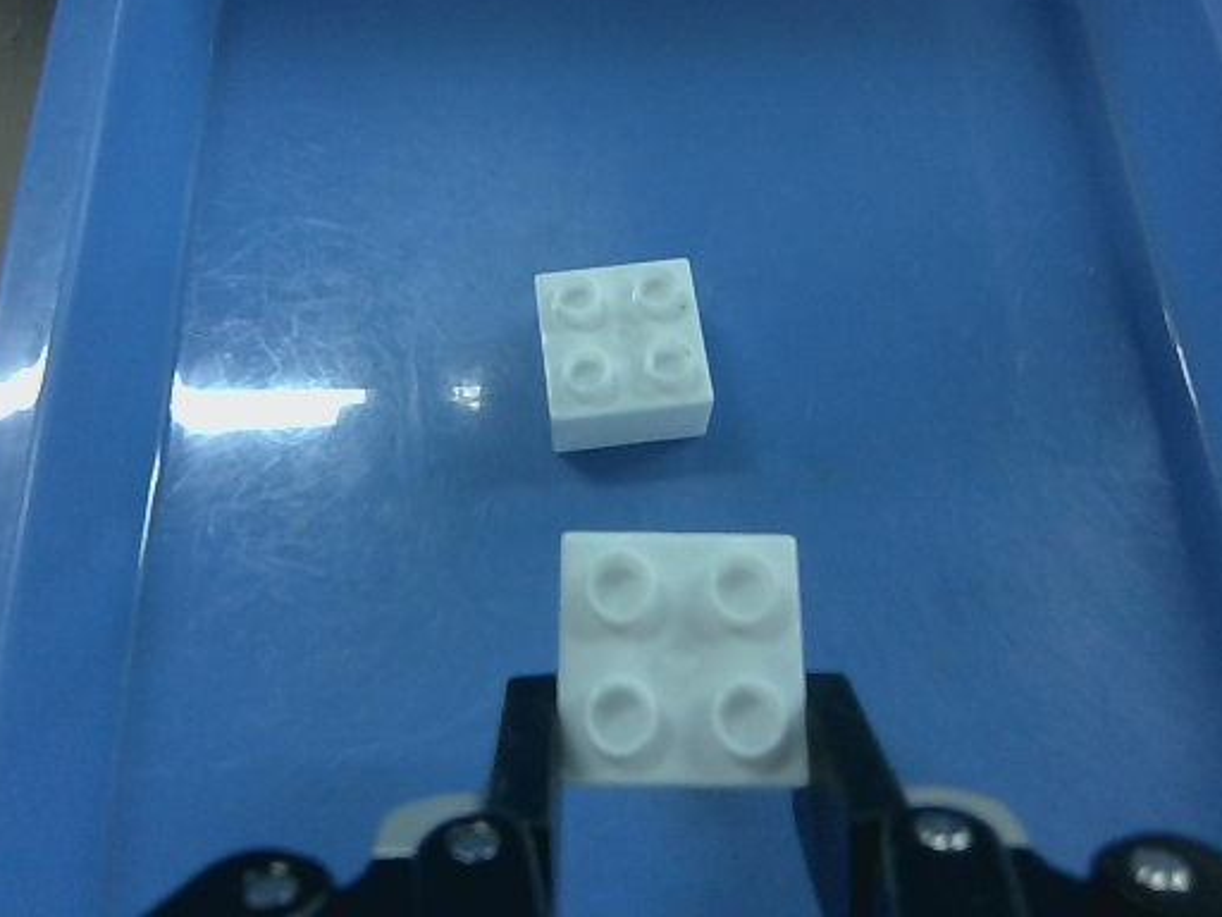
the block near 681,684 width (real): 3.2 centimeters.
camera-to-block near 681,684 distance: 14.4 centimeters.
